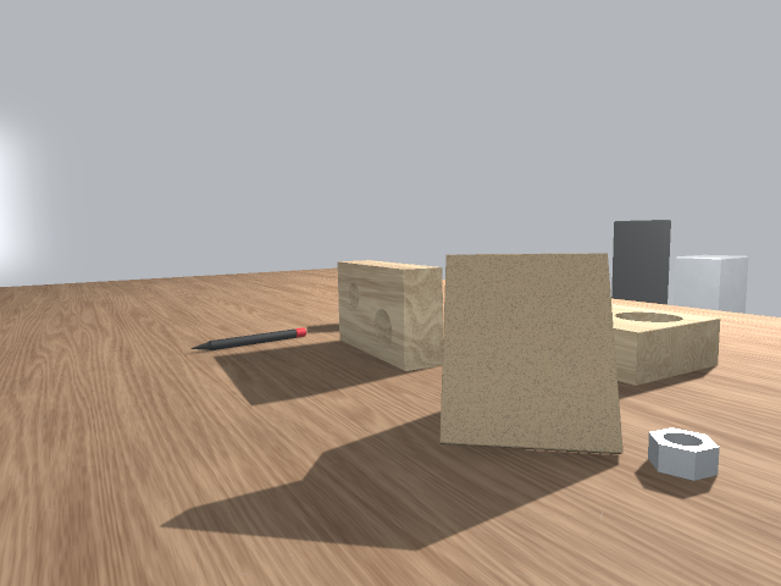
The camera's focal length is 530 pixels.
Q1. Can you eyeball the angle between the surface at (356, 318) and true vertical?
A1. about 0 degrees

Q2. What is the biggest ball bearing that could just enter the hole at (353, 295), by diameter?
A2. about 2.5 cm

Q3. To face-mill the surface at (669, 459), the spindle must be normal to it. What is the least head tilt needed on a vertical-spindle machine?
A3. about 90 degrees

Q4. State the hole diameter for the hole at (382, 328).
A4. about 3.6 cm

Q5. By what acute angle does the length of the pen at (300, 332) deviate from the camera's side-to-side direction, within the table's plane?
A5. about 38 degrees

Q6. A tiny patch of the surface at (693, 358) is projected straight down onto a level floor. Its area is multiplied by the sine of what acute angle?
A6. about 0 degrees

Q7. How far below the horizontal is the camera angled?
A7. about 7 degrees

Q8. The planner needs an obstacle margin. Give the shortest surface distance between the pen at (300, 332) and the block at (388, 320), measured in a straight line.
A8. about 4.3 cm

